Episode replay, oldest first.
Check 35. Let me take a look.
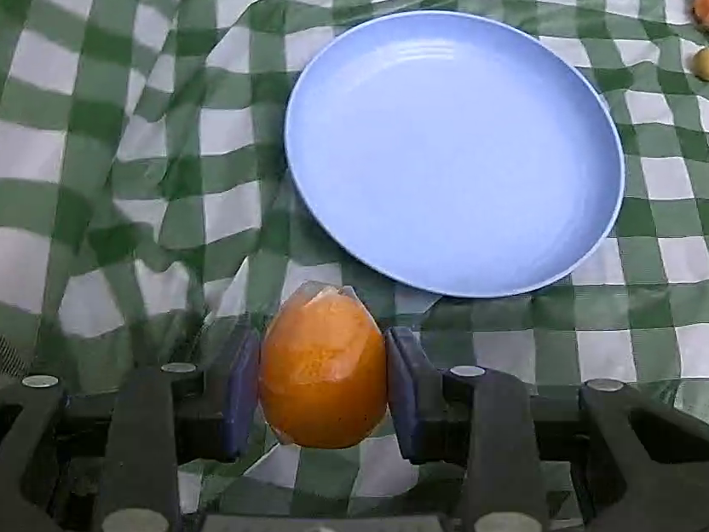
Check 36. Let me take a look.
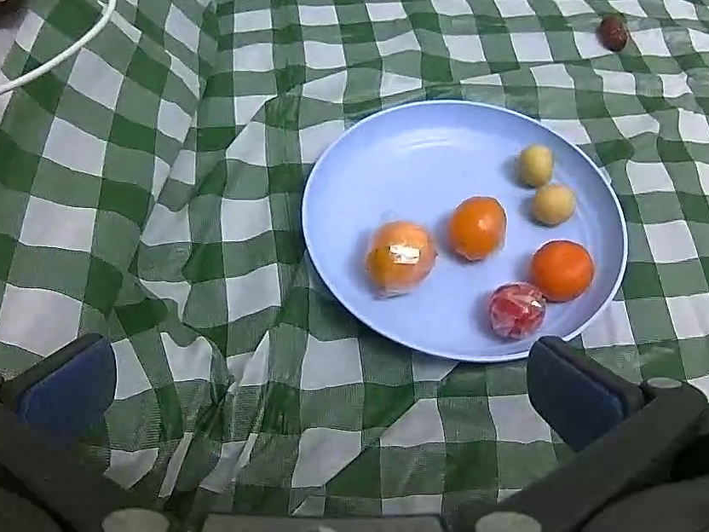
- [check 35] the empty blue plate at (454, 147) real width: 8 inches
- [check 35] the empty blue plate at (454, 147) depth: 15 inches
